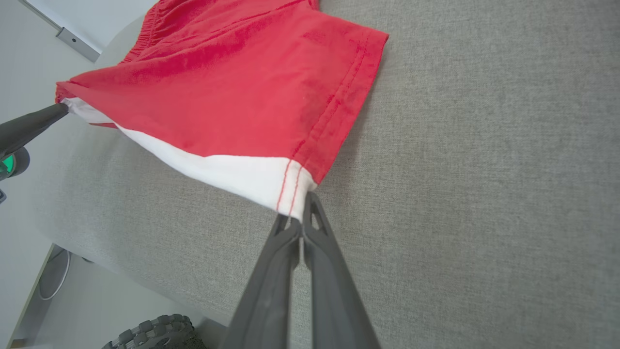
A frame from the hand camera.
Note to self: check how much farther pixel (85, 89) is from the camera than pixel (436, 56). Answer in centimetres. 5.0
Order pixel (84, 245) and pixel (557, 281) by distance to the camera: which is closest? pixel (557, 281)
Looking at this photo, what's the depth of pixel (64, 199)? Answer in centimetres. 31.3
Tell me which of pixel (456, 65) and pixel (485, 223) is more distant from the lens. pixel (456, 65)
